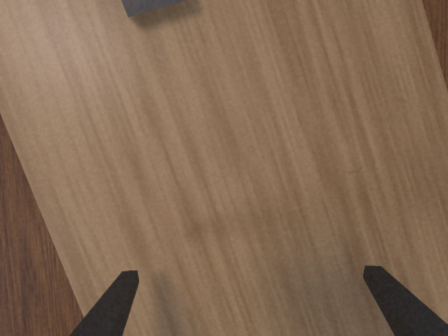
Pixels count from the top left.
How much distance separates the camera from the spot at [153, 326]? (in cm)
I'd say 15.0 cm.
How far away does the spot at [171, 80] sit from the point where this was shot? (in cm)
That's 14.6 cm.
Distance from the spot at [171, 80] to the spot at [305, 309]? (in cm)
About 13.9 cm apart.
Depth of the spot at [164, 4] from the viewer? (in cm)
Around 14.3 cm.
How far is the spot at [244, 249] from where the picture was taken? (in cm)
That's 15.4 cm.
Could you work out the distance between the spot at [161, 278] and the spot at [164, 4]? (in cm)
The distance is about 13.4 cm.
What's the depth to the spot at [161, 278]? (in cm)
Depth: 14.9 cm.
What's the depth to the spot at [305, 309]? (in cm)
About 16.0 cm.
